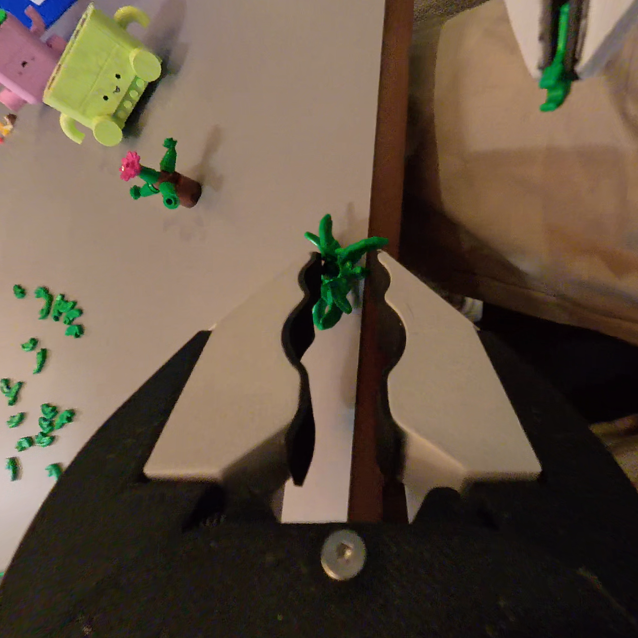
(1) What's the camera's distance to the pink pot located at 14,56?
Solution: 310 millimeters
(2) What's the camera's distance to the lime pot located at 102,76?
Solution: 237 millimeters
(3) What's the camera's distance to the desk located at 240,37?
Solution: 213 millimeters
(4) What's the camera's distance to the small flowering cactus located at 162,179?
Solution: 201 millimeters
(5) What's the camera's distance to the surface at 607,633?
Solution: 43 millimeters
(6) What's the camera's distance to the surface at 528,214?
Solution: 187 millimeters
